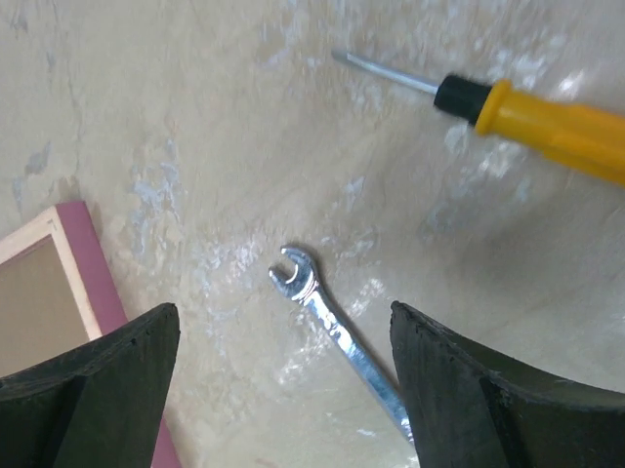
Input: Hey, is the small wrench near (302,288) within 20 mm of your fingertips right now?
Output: no
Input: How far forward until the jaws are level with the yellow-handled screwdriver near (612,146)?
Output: 20 mm
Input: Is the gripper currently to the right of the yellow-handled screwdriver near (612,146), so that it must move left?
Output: no
